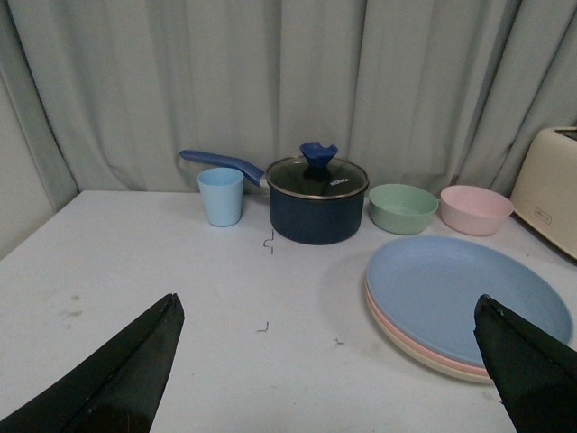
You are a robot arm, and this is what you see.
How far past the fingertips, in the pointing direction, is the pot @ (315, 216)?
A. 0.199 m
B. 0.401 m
B.
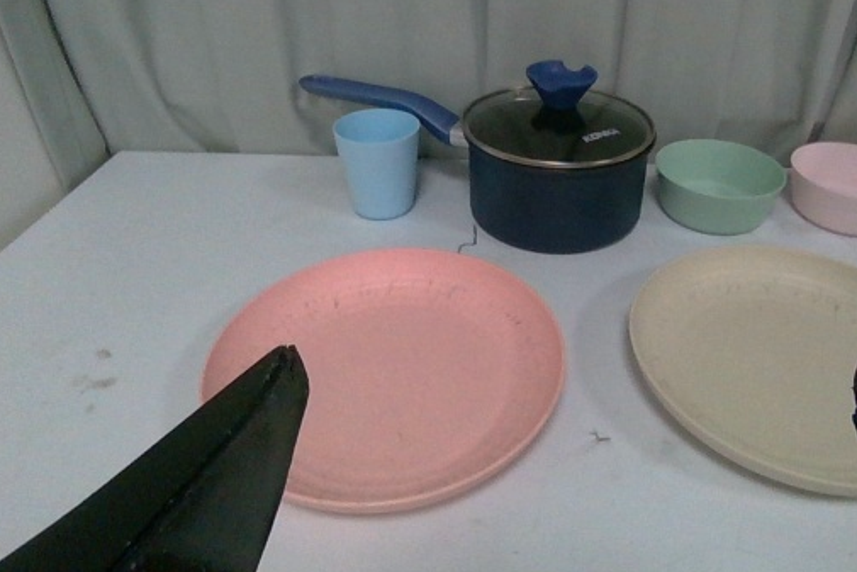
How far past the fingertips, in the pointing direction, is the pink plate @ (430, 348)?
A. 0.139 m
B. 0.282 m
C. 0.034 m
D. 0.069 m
B.
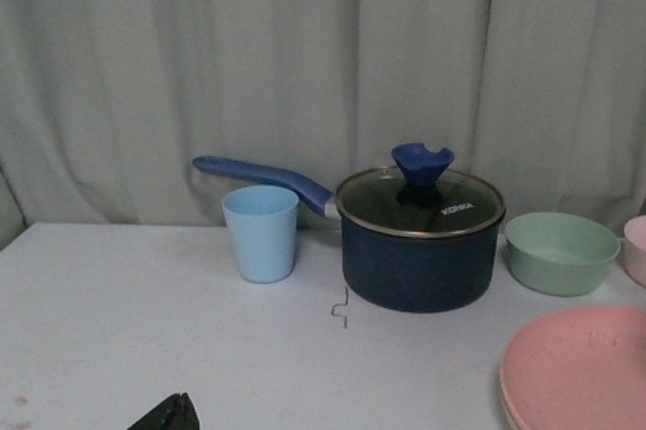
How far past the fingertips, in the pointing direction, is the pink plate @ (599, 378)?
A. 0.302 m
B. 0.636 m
A.
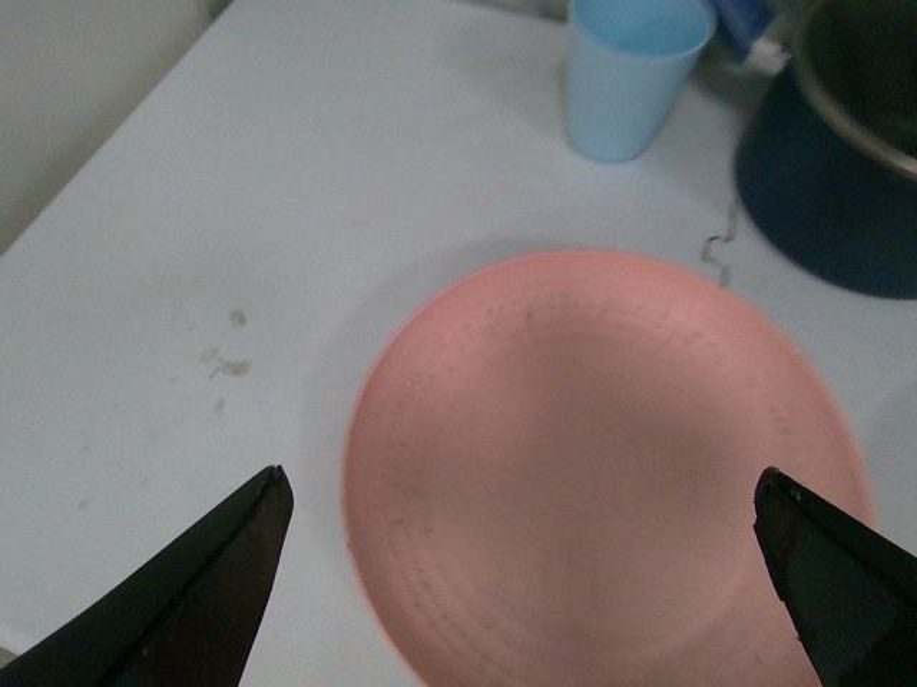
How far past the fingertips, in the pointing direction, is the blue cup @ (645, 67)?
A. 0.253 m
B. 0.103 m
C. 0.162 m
A.
